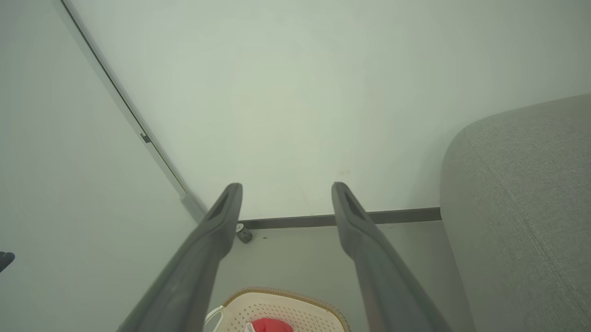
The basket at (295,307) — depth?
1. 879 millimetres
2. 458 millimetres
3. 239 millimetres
2
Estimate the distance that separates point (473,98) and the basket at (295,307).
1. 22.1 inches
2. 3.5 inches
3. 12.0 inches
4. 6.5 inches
1
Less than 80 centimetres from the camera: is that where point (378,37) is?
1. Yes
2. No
1
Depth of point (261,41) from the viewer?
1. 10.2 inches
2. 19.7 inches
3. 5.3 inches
2
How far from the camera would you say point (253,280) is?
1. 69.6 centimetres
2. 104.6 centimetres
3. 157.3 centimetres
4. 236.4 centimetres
1
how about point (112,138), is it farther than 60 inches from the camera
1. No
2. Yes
1
